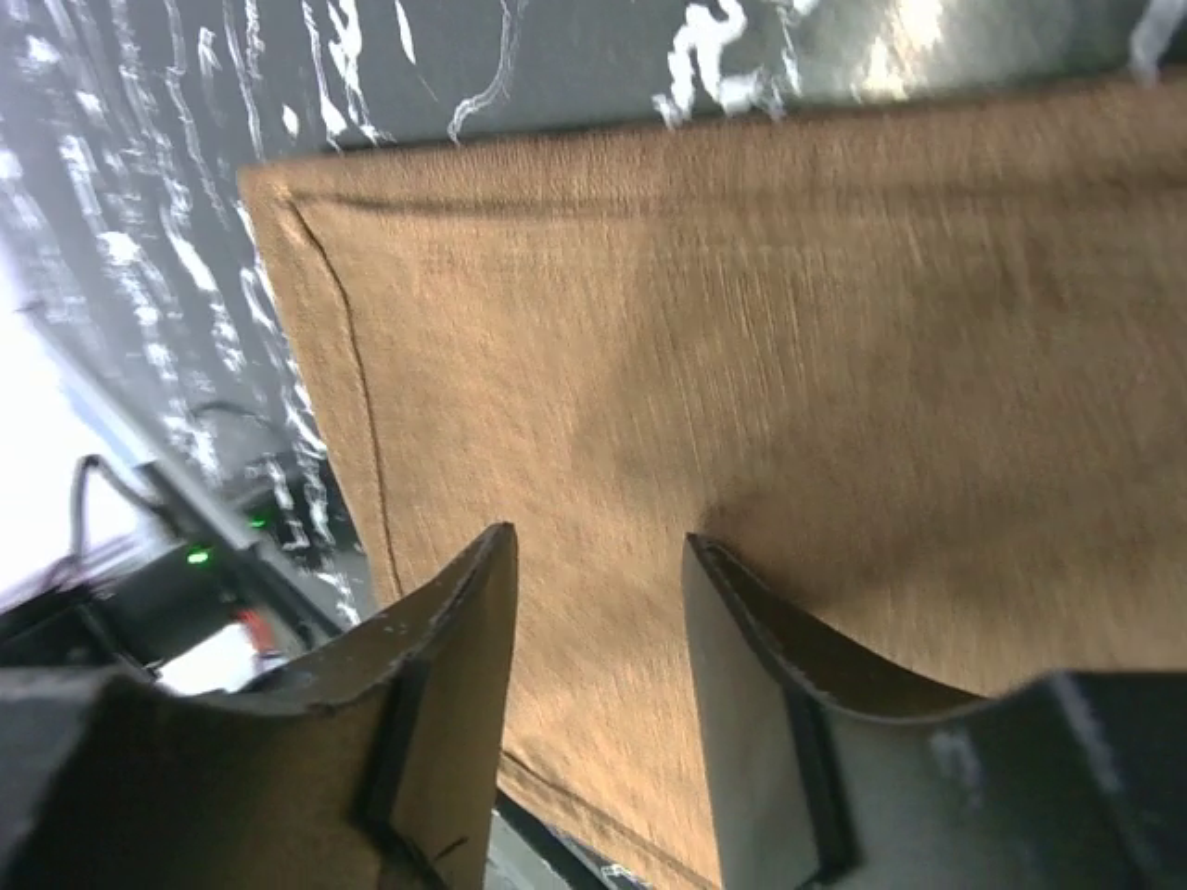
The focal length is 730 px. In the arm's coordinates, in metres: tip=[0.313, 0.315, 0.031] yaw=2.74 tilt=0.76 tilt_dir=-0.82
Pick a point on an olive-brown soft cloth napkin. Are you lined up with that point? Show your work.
Olive-brown soft cloth napkin: pixel (872, 347)
Going straight down, the gripper lands at: (640, 510)
Gap right in the image ≈ 0.043 m
Gap up in the image ≈ 0.052 m
Image right, in the arm's axes = (cos(yaw), sin(yaw)) = (cos(2.74), sin(2.74)) = (-0.920, 0.391)
Image up, in the arm's axes = (-sin(yaw), cos(yaw)) = (-0.391, -0.920)
Move = gap right × image right + gap up × image up = 0.043 × (-0.920, 0.391) + 0.052 × (-0.391, -0.920) = (-0.060, -0.031) m
Target = tip + move = (0.313, 0.315) + (-0.060, -0.031) = (0.253, 0.284) m
Distance to move = √((-0.060)² + (-0.031)²) = 0.068 m
Lined up (within 0.02 m)? 0.068 ≥ 0.02, so no
